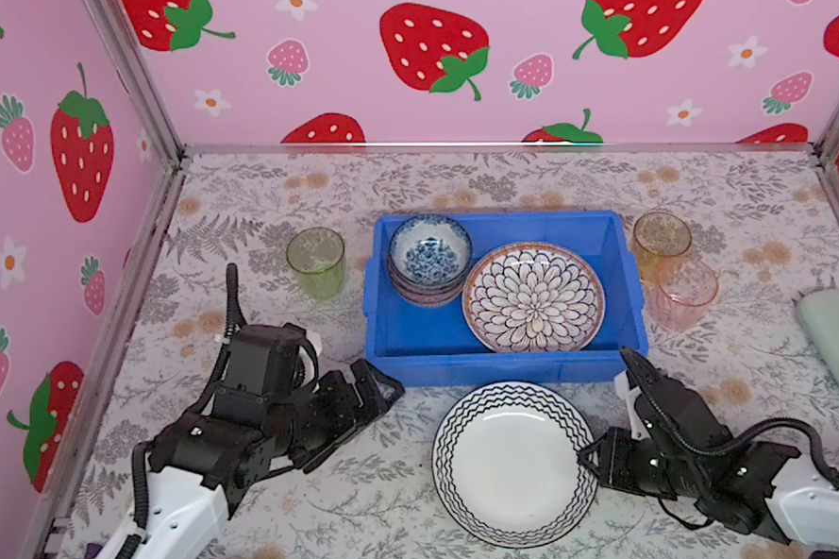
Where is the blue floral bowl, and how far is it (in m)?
(429, 250), 1.008 m
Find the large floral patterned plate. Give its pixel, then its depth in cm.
(523, 298), 102.7 cm
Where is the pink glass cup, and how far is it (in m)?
(685, 292), 1.044 m
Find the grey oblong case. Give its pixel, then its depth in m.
(831, 320), 0.982 m
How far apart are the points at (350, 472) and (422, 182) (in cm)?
50.5
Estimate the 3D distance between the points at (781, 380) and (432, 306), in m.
0.496
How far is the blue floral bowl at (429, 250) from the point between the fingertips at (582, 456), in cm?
35.0
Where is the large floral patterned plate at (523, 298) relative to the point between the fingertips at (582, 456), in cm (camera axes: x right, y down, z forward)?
-6.2, -18.0, 15.6
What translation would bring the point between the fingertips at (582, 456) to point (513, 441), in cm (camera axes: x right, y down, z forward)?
-8.6, -1.2, 2.2
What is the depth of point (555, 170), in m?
1.214
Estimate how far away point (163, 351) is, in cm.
98.7
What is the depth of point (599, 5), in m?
1.064
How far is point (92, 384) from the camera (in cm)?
100.4
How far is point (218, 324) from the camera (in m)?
1.023
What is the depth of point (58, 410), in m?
0.937
